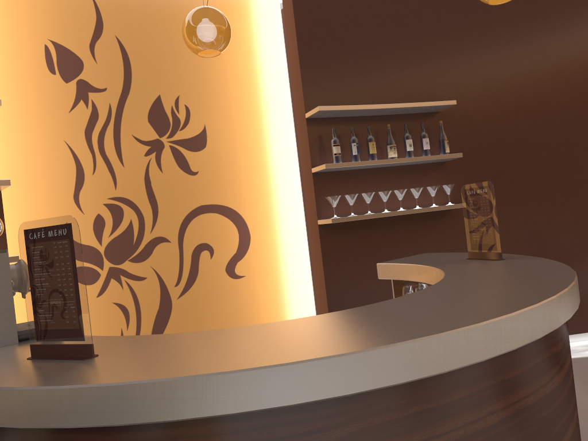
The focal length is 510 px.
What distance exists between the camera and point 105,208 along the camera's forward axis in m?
4.03

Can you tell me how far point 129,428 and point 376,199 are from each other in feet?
11.0

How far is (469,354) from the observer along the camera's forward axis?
1.31 meters

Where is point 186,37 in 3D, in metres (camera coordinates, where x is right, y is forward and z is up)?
(-0.64, 3.03, 1.09)

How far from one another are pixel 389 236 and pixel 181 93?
2168 millimetres

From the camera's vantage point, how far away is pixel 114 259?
4039 mm

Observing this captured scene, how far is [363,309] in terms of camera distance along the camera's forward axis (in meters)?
1.72

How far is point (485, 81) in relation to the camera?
460 centimetres

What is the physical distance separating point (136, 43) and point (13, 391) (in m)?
3.60

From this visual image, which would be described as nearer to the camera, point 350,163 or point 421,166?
point 350,163

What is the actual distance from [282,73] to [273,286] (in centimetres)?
205

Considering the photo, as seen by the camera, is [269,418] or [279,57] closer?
[269,418]

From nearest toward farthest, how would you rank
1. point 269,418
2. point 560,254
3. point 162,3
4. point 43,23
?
point 269,418 → point 43,23 → point 162,3 → point 560,254

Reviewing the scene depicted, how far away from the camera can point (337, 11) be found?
4268mm

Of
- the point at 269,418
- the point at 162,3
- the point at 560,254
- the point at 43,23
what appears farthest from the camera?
the point at 560,254

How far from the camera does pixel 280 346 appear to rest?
1330 millimetres

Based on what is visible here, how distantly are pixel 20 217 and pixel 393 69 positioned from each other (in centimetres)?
322

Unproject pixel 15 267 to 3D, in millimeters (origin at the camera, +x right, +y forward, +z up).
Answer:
(-1054, 1924, -177)

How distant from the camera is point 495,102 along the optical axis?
4609 mm

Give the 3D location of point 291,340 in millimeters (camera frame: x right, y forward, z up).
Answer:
(-5, 1380, -326)

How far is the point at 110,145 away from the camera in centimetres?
408

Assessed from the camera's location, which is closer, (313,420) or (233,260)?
(313,420)

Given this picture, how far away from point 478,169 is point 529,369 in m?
3.32
